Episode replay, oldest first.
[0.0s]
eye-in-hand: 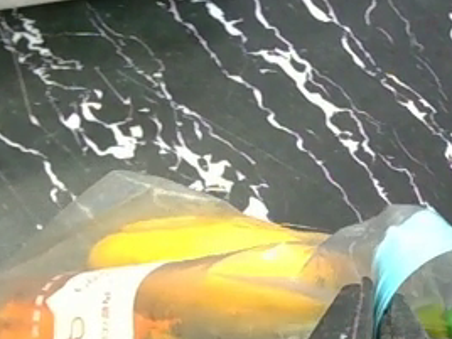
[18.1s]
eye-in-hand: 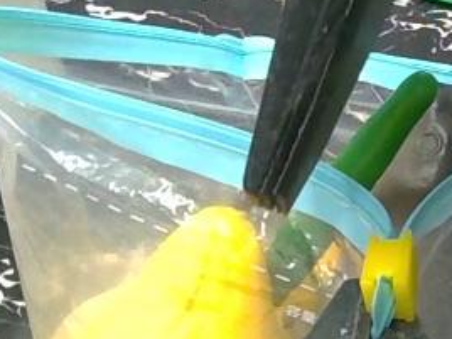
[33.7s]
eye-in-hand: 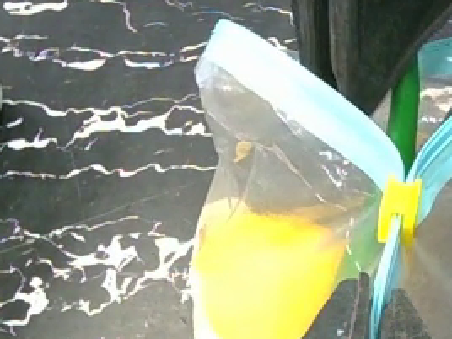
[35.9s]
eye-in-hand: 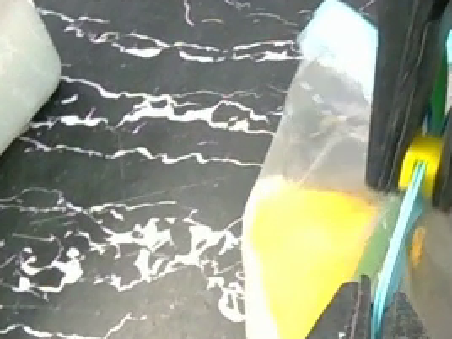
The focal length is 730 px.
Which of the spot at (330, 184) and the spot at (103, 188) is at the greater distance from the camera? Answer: the spot at (103, 188)
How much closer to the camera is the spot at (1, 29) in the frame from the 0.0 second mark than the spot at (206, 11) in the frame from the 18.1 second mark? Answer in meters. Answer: 0.154 metres
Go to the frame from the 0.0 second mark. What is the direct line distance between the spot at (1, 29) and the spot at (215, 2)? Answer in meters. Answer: approximately 0.133 metres
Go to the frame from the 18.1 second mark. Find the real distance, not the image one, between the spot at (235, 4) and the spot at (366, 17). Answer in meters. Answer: approximately 0.497 metres
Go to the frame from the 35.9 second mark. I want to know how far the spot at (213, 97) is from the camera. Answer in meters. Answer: approximately 0.532 metres
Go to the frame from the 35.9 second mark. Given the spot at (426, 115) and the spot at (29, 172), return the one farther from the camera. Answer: the spot at (29, 172)
